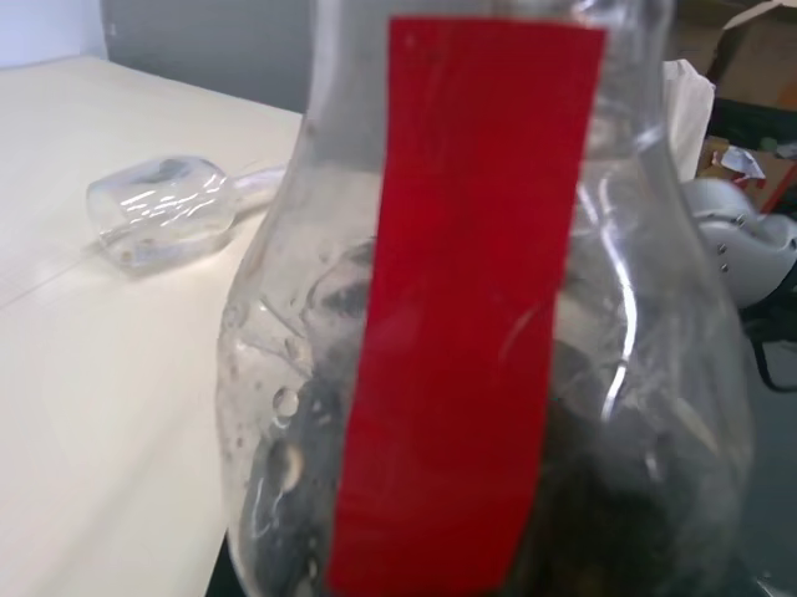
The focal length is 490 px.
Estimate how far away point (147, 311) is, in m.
0.32
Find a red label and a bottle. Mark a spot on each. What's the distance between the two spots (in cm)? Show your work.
Red label: at (491, 96), depth ≈ 5.5 cm
Bottle: at (638, 535), depth ≈ 6.7 cm
Difference in the image plane ≈ 6.0 cm
Depth difference = 6.7 − 5.5 = 1.2 cm
Total distance = √(difference in the image plane² + depth difference²) = √(6.0² + 1.2²) = 6.1 cm
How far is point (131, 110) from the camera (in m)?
0.62
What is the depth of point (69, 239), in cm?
36.4
